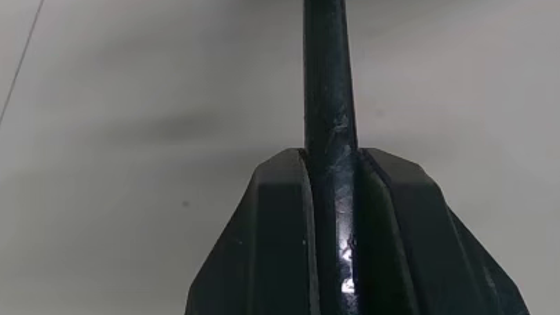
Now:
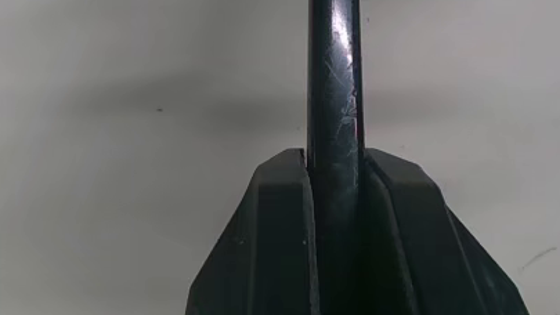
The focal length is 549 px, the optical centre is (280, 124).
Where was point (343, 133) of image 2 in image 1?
moved
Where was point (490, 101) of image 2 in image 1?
[485, 172]
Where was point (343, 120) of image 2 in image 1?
moved
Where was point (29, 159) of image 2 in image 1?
[51, 232]
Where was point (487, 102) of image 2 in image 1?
[483, 173]
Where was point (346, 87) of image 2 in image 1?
moved
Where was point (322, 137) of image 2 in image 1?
on the gripper
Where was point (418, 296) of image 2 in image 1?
on the gripper
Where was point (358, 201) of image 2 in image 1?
on the gripper
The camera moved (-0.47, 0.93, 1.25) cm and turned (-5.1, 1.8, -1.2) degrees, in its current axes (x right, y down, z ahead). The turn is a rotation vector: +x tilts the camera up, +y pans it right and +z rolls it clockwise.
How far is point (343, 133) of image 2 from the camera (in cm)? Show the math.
Match in image 1: it moved, so can't triangulate
Estimated depth ≈ 8.9 cm
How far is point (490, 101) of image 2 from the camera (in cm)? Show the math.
Match in image 1: (485, 172)
Lens distortion: small
Corrected for the turn = (485, 172) rotated by (5.1, -1.8, 1.2) degrees = (464, 127)
Disparity in x = 464 - 490 = -26 px
Pixels from centre = 464 - 280 = 184 px
Depth = (focal length · move right - pixels from centre · move ahead) / disparity = (549 · (-0.47) - 184 · 1.25) / (-26) = (-258.03 - 230) / (-26) = -488.03 / (-26) = 18.8 cm
